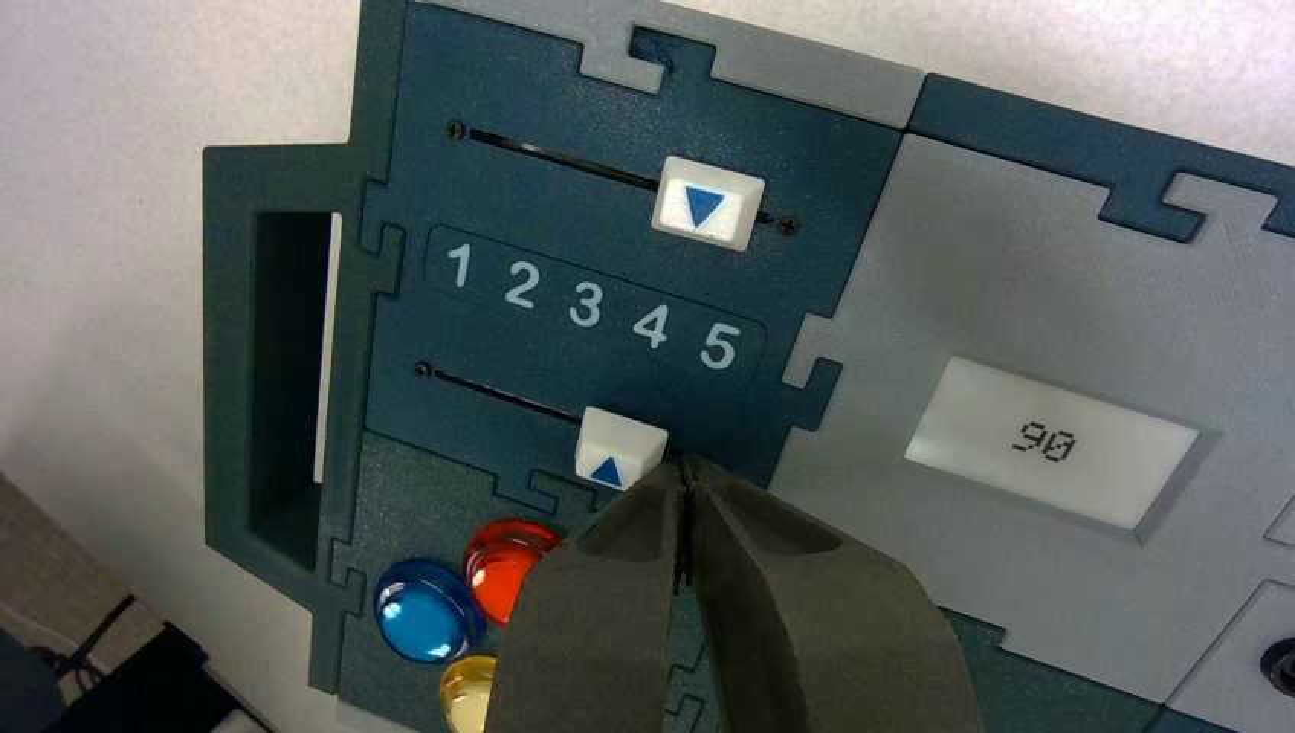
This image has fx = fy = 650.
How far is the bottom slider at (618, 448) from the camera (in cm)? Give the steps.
Actual size: about 1.5 cm
Opposite edges: (607, 484), (628, 418)
Size in pixels = sqrt((628 - 607)^2 + (484 - 418)^2) = 69 px
Depth = focal length * actual size / size in pixels = 650 * 1.5 / 69 = 14.1 cm
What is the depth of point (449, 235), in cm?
14.2
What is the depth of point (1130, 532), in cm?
13.4
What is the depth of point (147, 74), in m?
0.242
